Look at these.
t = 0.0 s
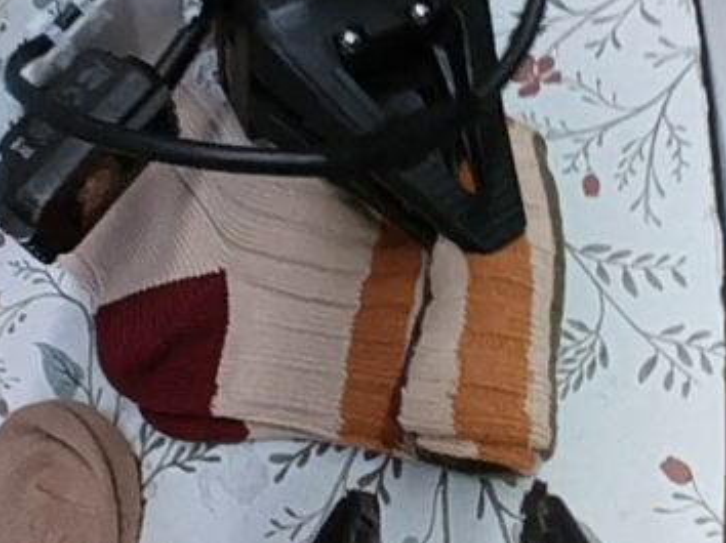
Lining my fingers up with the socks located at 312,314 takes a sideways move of 0.040 m left.
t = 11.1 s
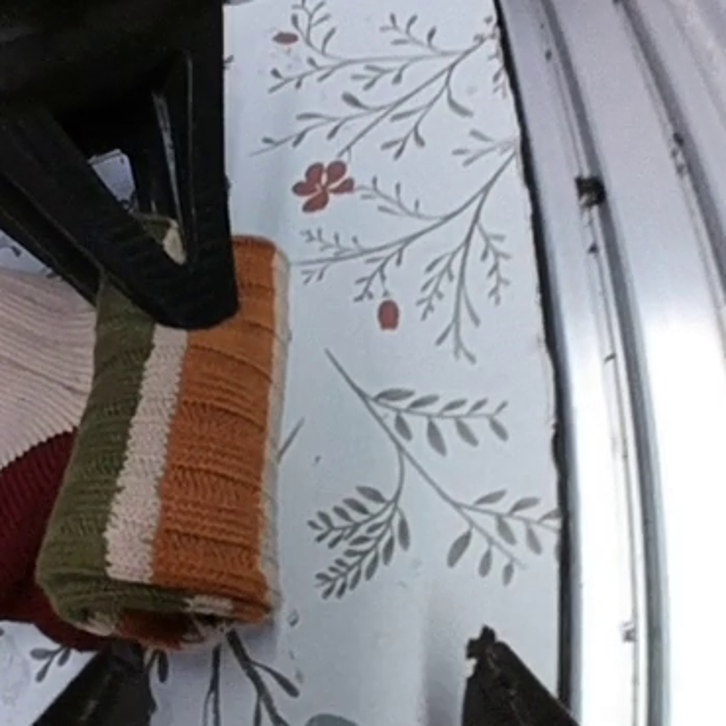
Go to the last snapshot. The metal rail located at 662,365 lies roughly 0.101 m from the fingertips.
